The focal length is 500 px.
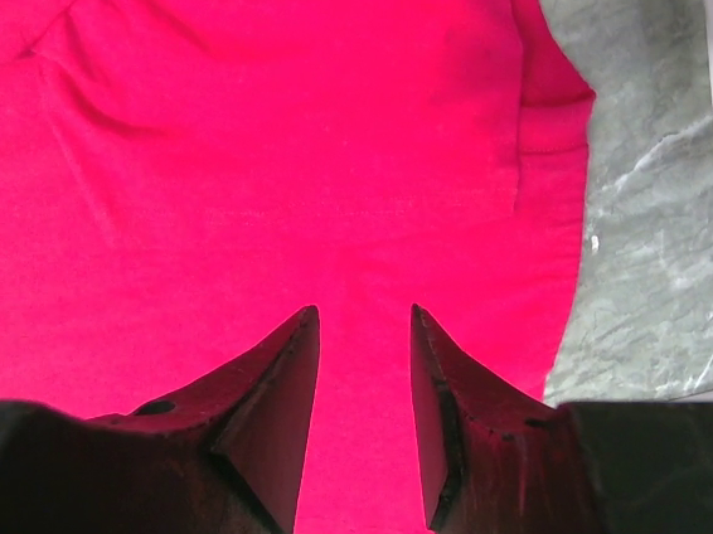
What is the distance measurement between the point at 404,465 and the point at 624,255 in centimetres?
18.1

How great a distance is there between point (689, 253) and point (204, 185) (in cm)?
23.7

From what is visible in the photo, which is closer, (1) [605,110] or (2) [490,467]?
(2) [490,467]

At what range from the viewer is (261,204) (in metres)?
0.234

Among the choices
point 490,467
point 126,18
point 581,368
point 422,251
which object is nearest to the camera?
point 490,467

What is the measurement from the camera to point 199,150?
8.82 inches

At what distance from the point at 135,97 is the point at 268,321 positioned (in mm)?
126

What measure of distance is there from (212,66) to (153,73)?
0.026m

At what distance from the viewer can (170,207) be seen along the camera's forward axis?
23.9cm

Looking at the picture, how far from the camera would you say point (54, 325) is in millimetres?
284

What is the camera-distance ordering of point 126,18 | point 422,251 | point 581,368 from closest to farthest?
point 126,18, point 422,251, point 581,368

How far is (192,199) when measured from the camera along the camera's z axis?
0.236 metres

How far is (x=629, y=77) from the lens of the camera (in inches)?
7.87

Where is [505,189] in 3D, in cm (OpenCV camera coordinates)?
(6.7, -3.5, 21.9)

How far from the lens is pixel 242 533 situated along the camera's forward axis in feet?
0.250

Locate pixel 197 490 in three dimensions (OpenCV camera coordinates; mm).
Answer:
(-18, 26, 58)

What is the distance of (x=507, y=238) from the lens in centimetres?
23.4

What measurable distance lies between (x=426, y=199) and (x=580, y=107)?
0.076m

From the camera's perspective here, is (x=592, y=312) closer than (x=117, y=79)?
No

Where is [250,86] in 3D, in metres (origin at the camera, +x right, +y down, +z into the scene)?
(-0.045, -0.077, 0.210)

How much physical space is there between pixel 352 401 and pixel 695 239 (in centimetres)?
20.0

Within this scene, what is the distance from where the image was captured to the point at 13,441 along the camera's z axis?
0.114 feet

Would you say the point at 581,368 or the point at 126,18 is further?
the point at 581,368
